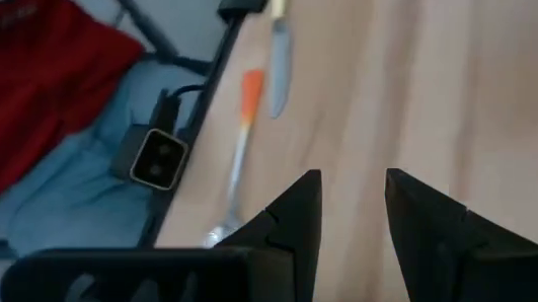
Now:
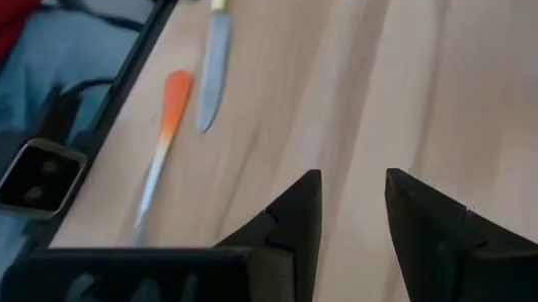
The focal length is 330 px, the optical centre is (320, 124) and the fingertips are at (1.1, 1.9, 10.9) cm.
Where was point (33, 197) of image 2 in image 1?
[155, 173]
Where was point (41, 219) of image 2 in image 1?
[162, 189]
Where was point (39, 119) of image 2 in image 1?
[155, 114]
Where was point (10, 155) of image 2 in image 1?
[140, 139]
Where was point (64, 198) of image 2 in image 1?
[174, 176]
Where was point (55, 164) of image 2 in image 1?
[167, 148]
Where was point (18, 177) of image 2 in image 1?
[145, 157]
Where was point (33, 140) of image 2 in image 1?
[153, 130]
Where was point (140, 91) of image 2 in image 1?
[223, 91]
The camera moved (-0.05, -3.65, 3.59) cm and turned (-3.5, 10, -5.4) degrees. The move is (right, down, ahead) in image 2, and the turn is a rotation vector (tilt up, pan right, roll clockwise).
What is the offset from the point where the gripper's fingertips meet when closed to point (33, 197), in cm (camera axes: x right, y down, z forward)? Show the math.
In image 1: (155, 173)
Lens distortion: small
With the camera's turn undone = (155, 173) rotated by (3.5, -10, 5.4) degrees = (73, 137)
Parallax in y = 137 - 197 = -60 px
Pixels from centre = 137 - 124 = 13 px
Depth = (focal length * move down - pixels from centre * move ahead) / parallax = (330 * (-3.65) - 13 * 3.59) / (-60) = (-1204.5 - 46.67) / (-60) = -1251.17 / (-60) = 20.9 cm
Right of the camera ≈ -18.4 cm
Down from the camera ≈ 4.6 cm
Offset = (right, down, depth) - fingertips = (-18.4, 4.6, 20.9) - (1.1, 1.9, 10.9) = (-19.5, 2.7, 10.0) cm
Is that point where the fingertips would close? no
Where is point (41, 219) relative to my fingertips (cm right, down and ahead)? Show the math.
In image 1: (162, 189)
Lens distortion: small
With the camera's turn undone = (162, 189) rotated by (3.5, -10, 5.4) degrees = (81, 155)
Parallax in y = 155 - 219 = -64 px
Pixels from centre = 155 - 124 = 31 px
Depth = (focal length * move down - pixels from centre * move ahead) / parallax = (330 * (-3.65) - 31 * 3.59) / (-64) = (-1204.5 - 111.29) / (-64) = -1315.79 / (-64) = 20.6 cm
Right of the camera ≈ -17.7 cm
Down from the camera ≈ 6.0 cm
Offset = (right, down, depth) - fingertips = (-17.7, 6.0, 20.6) - (1.1, 1.9, 10.9) = (-18.8, 4.1, 9.7) cm
Is that point where the fingertips would close? no
